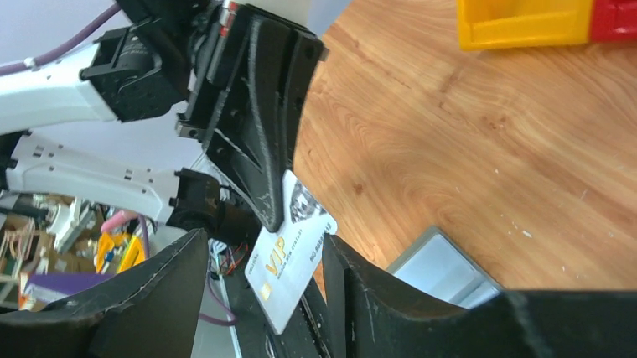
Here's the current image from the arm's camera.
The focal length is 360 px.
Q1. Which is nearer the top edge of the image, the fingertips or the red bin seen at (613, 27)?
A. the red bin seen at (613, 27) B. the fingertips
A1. A

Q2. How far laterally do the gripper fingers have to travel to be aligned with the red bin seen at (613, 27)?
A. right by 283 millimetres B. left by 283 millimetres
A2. A

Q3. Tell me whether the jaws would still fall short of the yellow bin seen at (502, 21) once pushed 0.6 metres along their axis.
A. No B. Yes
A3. A

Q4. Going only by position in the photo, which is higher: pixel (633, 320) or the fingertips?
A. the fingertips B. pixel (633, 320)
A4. A

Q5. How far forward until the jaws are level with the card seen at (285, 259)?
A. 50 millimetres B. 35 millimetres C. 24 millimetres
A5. C

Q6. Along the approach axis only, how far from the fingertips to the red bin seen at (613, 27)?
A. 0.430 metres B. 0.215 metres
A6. B

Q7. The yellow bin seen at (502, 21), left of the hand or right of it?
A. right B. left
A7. A

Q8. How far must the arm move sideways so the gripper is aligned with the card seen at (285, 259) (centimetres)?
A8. right by 1.0 centimetres

